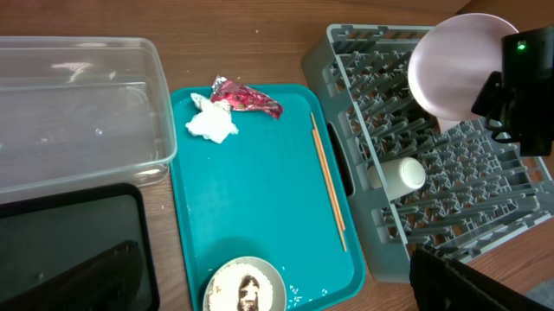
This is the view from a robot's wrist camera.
quick check: the red wrapper to the left of gripper? (Y/N)
Y.
Which way should the gripper move sideways to get away from the white tissue, left or right?
right
